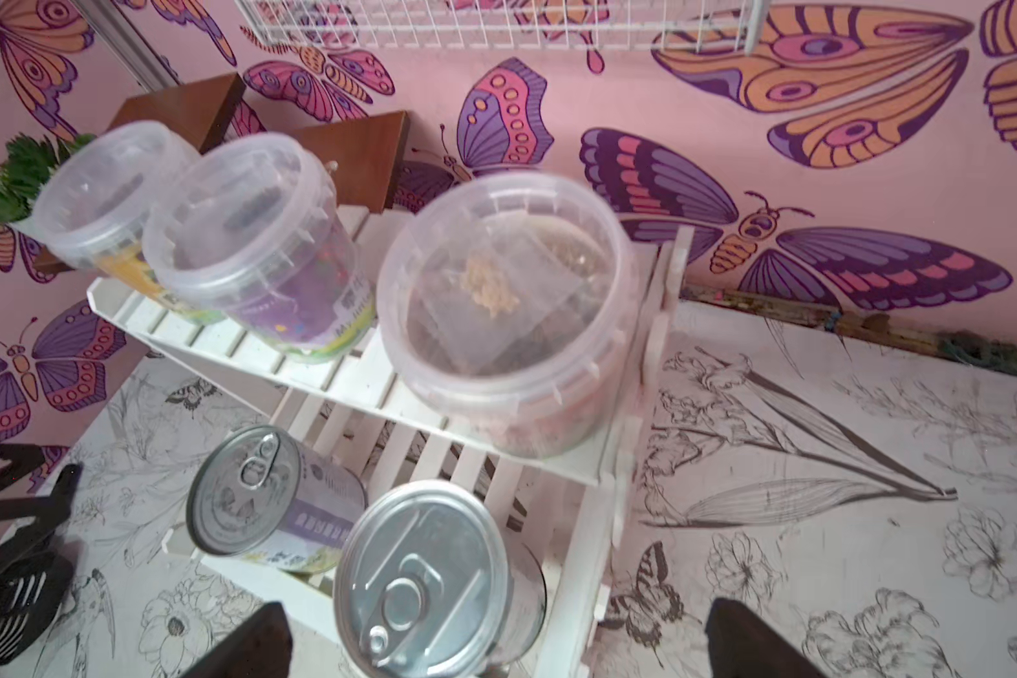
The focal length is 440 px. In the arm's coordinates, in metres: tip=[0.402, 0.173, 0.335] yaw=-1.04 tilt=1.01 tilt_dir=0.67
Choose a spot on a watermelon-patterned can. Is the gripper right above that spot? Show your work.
Watermelon-patterned can: pixel (275, 505)
Spot straight below the gripper: (571, 649)
Gap right in the picture ≈ -0.159 m
Gap up in the picture ≈ 0.065 m
Picture right, in the arm's axes = (cos(yaw), sin(yaw)) = (cos(-1.04), sin(-1.04)) = (0.506, -0.862)
Picture up, in the arm's axes = (-sin(yaw), cos(yaw)) = (0.862, 0.506)
Move = gap right × picture right + gap up × picture up = -0.159 × (0.506, -0.862) + 0.065 × (0.862, 0.506) = (-0.024, 0.170) m
Target = tip + move = (0.402, 0.173) + (-0.024, 0.170) = (0.378, 0.343) m
Distance to move = √((-0.024)² + 0.170²) = 0.172 m
Lined up (within 0.02 m)? 0.172 ≥ 0.02, so no
